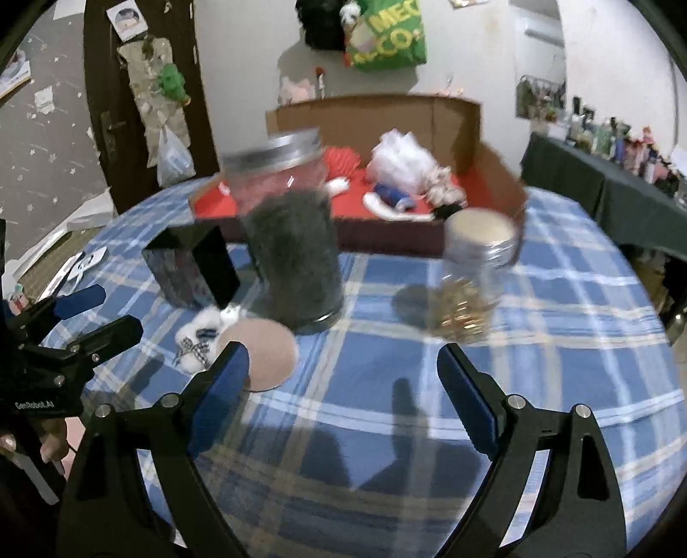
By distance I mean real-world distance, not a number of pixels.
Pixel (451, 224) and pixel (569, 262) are 196 mm apart.
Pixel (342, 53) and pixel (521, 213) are 1278 mm apart.
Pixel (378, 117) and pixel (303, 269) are 356 mm apart.
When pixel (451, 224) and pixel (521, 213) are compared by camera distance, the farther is pixel (521, 213).
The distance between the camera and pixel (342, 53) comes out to 947 mm.
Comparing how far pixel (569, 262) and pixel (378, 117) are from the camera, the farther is pixel (378, 117).
